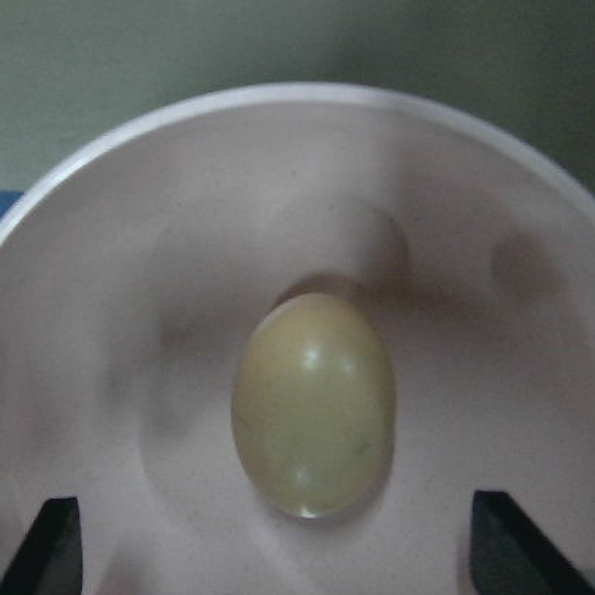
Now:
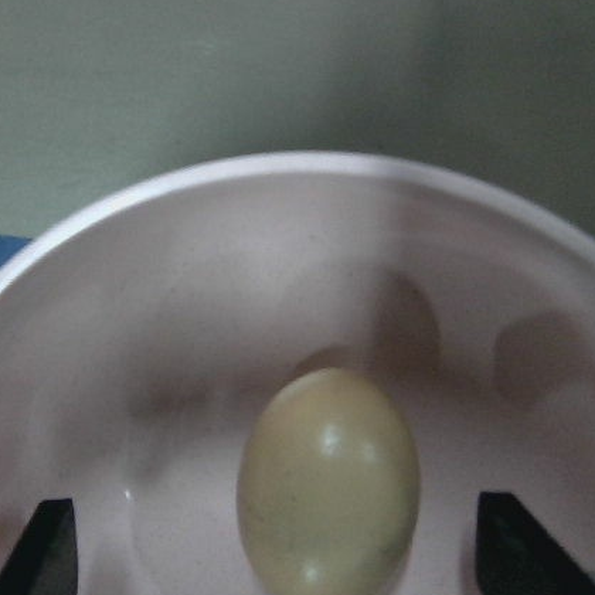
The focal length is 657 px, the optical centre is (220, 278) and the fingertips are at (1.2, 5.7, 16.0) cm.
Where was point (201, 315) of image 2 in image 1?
[197, 251]
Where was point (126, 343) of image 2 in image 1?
[128, 282]
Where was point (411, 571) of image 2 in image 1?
[396, 478]
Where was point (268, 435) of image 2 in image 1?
[259, 355]
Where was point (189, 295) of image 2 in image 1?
[184, 232]
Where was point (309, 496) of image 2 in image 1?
[294, 405]
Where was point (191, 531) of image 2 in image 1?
[200, 455]
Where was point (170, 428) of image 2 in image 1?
[175, 360]
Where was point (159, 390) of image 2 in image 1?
[162, 325]
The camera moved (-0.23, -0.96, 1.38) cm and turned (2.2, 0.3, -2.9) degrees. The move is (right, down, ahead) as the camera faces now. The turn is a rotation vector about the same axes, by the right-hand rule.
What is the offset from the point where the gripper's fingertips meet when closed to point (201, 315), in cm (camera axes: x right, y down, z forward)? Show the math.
Same point in image 1: (197, 251)
Lens distortion: small
With the camera's turn undone = (197, 251) rotated by (-2.2, -0.3, 2.9) degrees = (194, 275)
Disparity in y = 275 - 315 = -40 px
Pixels from centre = 275 - 278 = -3 px
Depth = (focal length · move down - pixels from centre · move ahead) / disparity = (657 · (-0.96) - (-3) · 1.38) / (-40) = (-630.72 - (-4.14)) / (-40) = -626.58 / (-40) = 15.7 cm
Right of the camera = (x - centre x) · depth / focal length = (201 - 220) · 15.7 / 657 = -0.5 cm
Down from the camera = (y - centre y) · depth / focal length = (315 - 278) · 15.7 / 657 = 0.9 cm
Offset = (right, down, depth) - fingertips = (-0.5, 0.9, 15.7) - (1.2, 5.7, 16.0) = (-1.7, -4.8, -0.3) cm
Between the fingers? no
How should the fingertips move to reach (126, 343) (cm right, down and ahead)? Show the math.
Same point in image 1: (128, 282)
Lens distortion: small
With the camera's turn undone = (128, 282) rotated by (-2.2, -0.3, 2.9) degrees = (124, 302)
Disparity in y = 302 - 343 = -41 px
Pixels from centre = 302 - 278 = 24 px
Depth = (focal length · move down - pixels from centre · move ahead) / disparity = (657 · (-0.96) - 24 · 1.38) / (-41) = (-630.72 - 33.12) / (-41) = -663.84 / (-41) = 16.2 cm
Right of the camera = (x - centre x) · depth / focal length = (126 - 220) · 16.2 / 657 = -2.3 cm
Down from the camera = (y - centre y) · depth / focal length = (343 - 278) · 16.2 / 657 = 1.6 cm
Offset = (right, down, depth) - fingertips = (-2.3, 1.6, 16.2) - (1.2, 5.7, 16.0) = (-3.5, -4.1, 0.2) cm
Between the fingers? no
